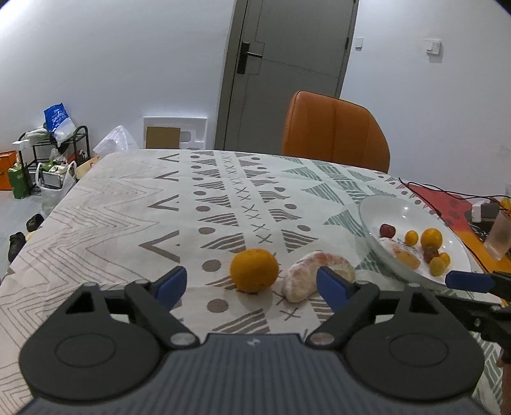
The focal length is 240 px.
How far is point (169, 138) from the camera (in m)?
1.526
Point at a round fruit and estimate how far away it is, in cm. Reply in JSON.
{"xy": [431, 237], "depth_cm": 28.1}
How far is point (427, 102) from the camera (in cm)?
83.3
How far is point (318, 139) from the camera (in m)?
0.752
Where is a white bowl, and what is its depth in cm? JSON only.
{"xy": [377, 209], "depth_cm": 33.4}
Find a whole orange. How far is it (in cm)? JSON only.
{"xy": [254, 268], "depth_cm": 19.6}
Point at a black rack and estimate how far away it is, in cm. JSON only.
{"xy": [80, 133], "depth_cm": 132.9}
